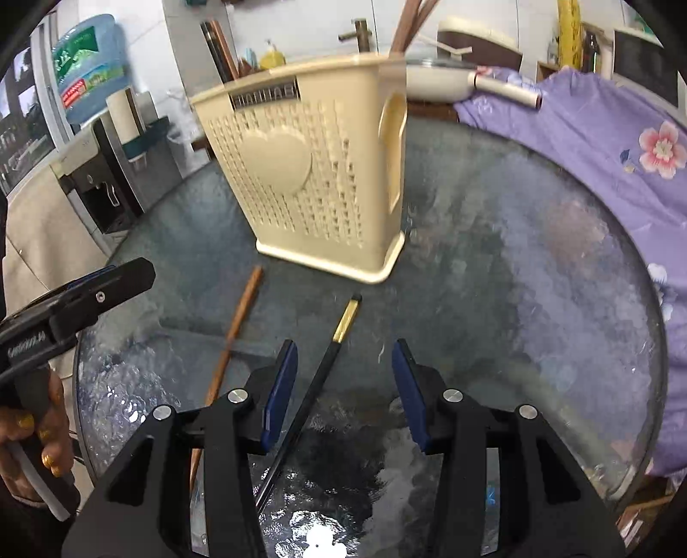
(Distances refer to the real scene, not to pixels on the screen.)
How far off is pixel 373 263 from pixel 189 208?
31.8 cm

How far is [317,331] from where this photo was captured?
7.24 inches

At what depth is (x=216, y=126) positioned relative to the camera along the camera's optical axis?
14.7cm

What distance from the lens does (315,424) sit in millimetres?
140

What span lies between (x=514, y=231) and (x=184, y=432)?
0.957ft

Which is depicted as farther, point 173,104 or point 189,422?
point 173,104

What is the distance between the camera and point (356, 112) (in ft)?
0.35

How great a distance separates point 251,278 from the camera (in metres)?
0.22

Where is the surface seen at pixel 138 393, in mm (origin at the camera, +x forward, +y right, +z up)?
(159, -177, -100)

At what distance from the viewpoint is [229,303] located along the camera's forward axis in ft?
0.69

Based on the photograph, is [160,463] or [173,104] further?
[173,104]

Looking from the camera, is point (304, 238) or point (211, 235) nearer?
point (304, 238)

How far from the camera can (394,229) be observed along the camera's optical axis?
7.88 inches

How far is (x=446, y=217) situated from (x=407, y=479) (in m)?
0.23

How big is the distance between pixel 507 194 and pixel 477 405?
0.949 ft

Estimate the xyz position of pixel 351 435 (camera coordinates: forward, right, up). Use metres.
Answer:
(0.133, 0.005, -0.092)

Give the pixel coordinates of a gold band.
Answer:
(346, 321)

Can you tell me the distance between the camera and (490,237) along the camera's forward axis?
0.728ft
